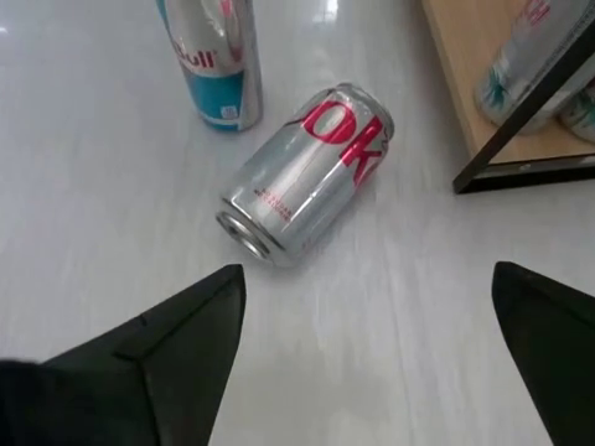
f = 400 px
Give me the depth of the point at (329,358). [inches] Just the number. 10.1
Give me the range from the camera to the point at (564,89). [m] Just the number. 0.217
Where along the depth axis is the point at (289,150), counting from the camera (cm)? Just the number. 23.7
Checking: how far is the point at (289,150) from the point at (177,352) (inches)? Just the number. 7.2
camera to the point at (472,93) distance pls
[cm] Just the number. 27.5
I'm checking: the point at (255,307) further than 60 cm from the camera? no
